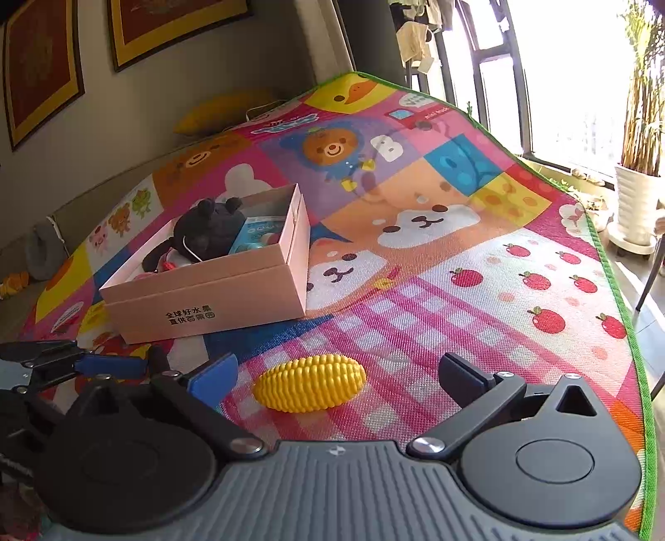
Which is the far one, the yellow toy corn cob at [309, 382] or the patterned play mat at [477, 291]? the patterned play mat
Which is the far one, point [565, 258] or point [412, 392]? point [565, 258]
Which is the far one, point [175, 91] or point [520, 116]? point [520, 116]
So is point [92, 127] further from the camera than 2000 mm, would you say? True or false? false
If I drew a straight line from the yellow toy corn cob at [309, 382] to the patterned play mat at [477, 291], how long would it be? 158 mm
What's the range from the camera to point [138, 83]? 986 mm
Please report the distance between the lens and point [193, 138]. 989 mm
